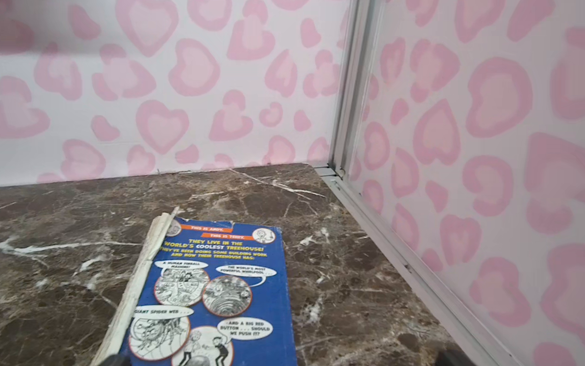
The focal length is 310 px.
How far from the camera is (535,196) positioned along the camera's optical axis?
0.29m

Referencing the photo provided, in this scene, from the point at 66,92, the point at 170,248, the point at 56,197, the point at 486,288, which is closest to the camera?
the point at 170,248

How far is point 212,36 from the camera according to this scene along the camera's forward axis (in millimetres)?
430

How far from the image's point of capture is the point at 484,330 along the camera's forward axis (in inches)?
12.71

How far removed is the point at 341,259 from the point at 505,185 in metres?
0.17

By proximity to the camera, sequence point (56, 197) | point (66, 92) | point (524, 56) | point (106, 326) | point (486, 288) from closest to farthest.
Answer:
point (106, 326) → point (524, 56) → point (486, 288) → point (56, 197) → point (66, 92)

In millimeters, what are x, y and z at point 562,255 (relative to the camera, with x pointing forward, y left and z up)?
(273, -228, -58)

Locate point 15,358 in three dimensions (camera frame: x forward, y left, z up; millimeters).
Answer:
(204, 196, -116)

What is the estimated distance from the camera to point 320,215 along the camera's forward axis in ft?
1.28

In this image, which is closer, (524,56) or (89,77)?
(524,56)

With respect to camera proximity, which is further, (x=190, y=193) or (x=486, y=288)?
(x=190, y=193)

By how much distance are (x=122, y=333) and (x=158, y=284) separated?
45 mm

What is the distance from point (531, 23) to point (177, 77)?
40.0 centimetres

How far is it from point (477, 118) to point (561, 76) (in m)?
0.08

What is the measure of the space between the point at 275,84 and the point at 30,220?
0.36m

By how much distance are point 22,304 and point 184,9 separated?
35.5 cm

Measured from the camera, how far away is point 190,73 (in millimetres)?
439

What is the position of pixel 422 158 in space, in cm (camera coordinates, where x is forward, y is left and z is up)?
(41.1, -16.6, 2.9)

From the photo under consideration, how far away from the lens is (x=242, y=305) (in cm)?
23.0

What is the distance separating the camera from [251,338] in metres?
0.21

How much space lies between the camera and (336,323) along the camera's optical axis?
0.26m

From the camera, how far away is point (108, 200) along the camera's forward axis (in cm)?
37.5

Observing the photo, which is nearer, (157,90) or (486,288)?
(486,288)
